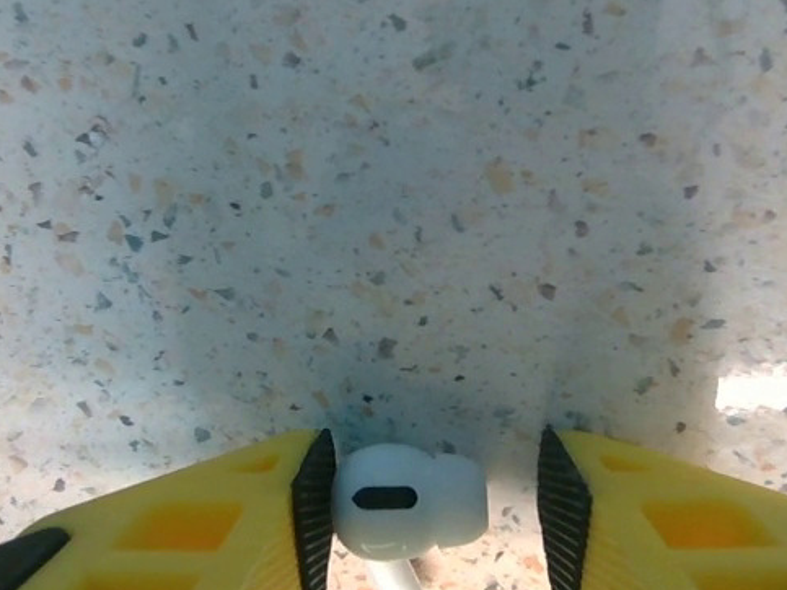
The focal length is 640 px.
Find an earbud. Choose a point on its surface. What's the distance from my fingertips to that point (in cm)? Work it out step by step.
Where the fingertips would meet: at (437, 463), depth ≈ 9.3 cm
Earbud: at (404, 501), depth ≈ 8.4 cm
Forward = object depth − fingertip depth = 8.4 − 9.3 = -0.9 cm
Right of the fingertips ≈ -0.4 cm
Down from the fingertips ≈ 0.2 cm
Distance = √(forward² + right² + down²) = √((-0.9)² + (-0.4)² + 0.2²) = 1.0 cm
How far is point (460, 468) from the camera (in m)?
0.090
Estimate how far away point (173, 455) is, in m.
0.102
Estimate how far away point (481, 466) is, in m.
0.094
